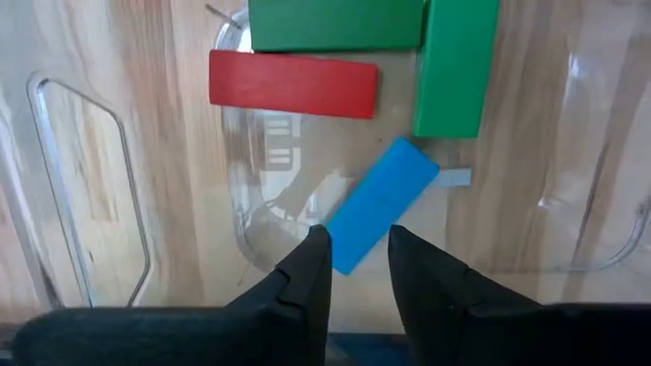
To make the long blue block @ [403, 172]'s bounding box enclose the red bar @ [299, 84] as well, do you extend it on the left or right side?
1. left
2. right
1.

If the green bar @ [462, 19] slid a bit rightward in the camera's view, would the room between it and the gripper become smaller or larger?
1. larger
2. smaller
1.

If you convert top-origin pixel y to y-up coordinates using y' = height - y, which has the larger y', the red bar @ [299, 84] or the long blue block @ [403, 172]?
1. the long blue block
2. the red bar
2.

Which side of the red bar @ [299, 84], right or left from the camera's view, can a gripper come in from sideways with no risk of bumping the green bar @ [462, 19]?
1. left
2. right
1.

Suppose the wrist-camera picture is spun 180 degrees. Of the long blue block @ [403, 172] or the red bar @ [299, 84], which ends up closer to the image's top?
1. the long blue block
2. the red bar
1.

